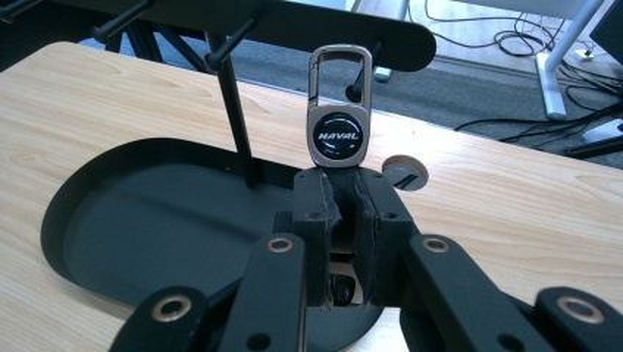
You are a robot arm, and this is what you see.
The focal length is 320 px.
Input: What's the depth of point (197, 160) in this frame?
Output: 0.332 m.
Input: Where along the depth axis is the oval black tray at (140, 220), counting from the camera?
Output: 0.295 m.
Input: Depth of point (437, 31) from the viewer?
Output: 1.843 m.
